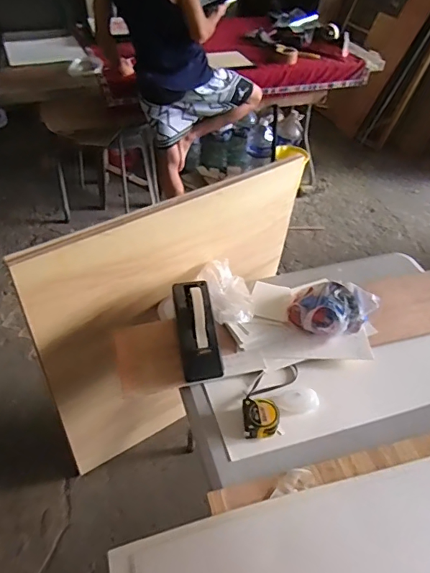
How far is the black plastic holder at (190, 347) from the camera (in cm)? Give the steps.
Edges: (185, 282), (204, 380)
True size ≈ 20.3 cm
Size in the image = √((204 − 185)² + (380 − 282)²) = 100 px
Focal length ≈ 460 px
Distance from the camera = focal length × true size ÷ size in the image = 460 × 20.3 ÷ 100 = 93.4 cm
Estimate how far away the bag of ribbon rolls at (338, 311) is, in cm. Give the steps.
Edges: (293, 295), (377, 308)
True size ≈ 18.6 cm
Size in the image = √((377 − 293)² + (308 − 295)²) = 85 px
Distance from the camera = focal length × true size ÷ size in the image = 460 × 18.6 ÷ 85 = 100.7 cm
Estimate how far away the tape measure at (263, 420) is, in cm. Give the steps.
Edges: (260, 398), (260, 439)
True size ≈ 7.5 cm
Size in the image = 439 − 398 = 41 px
Distance from the camera = focal length × true size ÷ size in the image = 460 × 7.5 ÷ 41 = 84.1 cm
